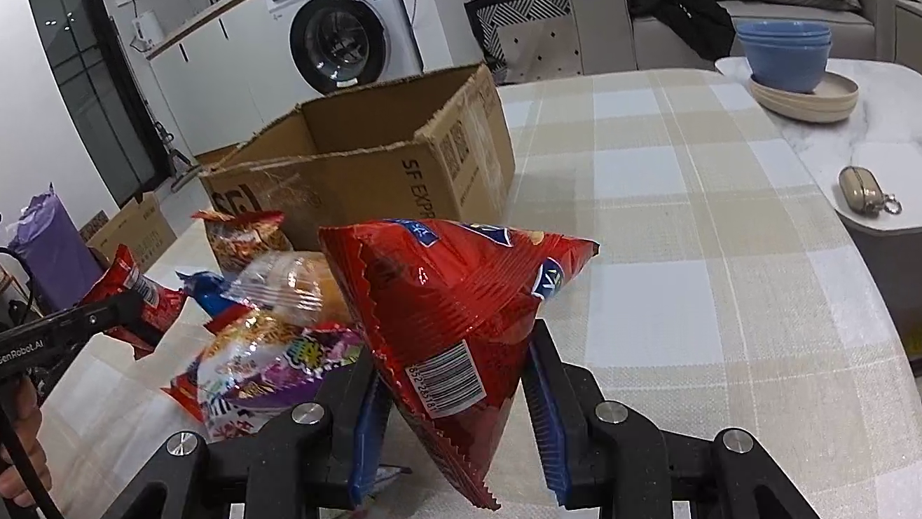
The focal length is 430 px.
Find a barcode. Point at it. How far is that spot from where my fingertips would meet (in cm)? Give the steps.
Where the fingertips would meet: at (458, 344), depth ≈ 12.9 cm
Barcode: at (446, 382), depth ≈ 8.8 cm
Ahead = object depth − fingertip depth = 8.8 − 12.9 = -4.1 cm
Right of the fingertips ≈ -0.3 cm
Down from the fingertips ≈ -0.3 cm
Straight-line distance = √(ahead² + right² + down²) = √((-4.1)² + (-0.3)² + (-0.3)²) = 4.1 cm
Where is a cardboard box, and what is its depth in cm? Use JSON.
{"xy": [415, 148], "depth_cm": 23.3}
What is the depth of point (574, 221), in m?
0.330
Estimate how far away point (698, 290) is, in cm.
24.0
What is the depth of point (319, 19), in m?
1.825
